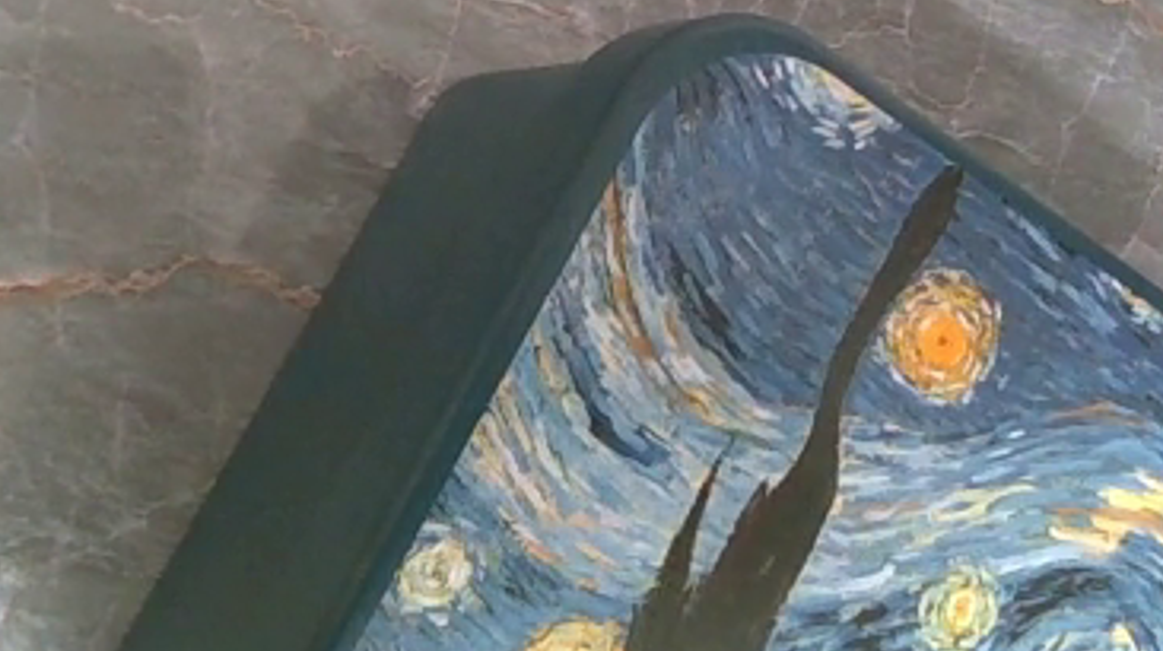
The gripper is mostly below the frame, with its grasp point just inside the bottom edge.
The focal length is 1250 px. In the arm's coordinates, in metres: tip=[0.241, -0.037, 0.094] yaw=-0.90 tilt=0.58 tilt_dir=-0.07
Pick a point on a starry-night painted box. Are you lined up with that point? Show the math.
Starry-night painted box: pixel (770, 566)
Going straight down, the gripper lands at: (519, 584)
Gap right in the picture: about 0.024 m
Gap up in the picture: about -0.001 m
Picture right, in the arm's axes = (cos(yaw), sin(yaw)) = (cos(-0.90), sin(-0.90)) = (0.622, -0.783)
Picture up, in the arm's axes = (-sin(yaw), cos(yaw)) = (0.783, 0.622)
Move = gap right * picture right + gap up * picture up = 0.024 * (0.622, -0.783) + (-0.001) * (0.783, 0.622) = (0.014, -0.019) m
New position = tip + move = (0.241, -0.037) + (0.014, -0.019) = (0.255, -0.056) m
Distance to move = sqrt(0.014^2 + (-0.019)^2) = 0.024 m
Lined up (within 0.02 m)? 0.024 >= 0.02, so no
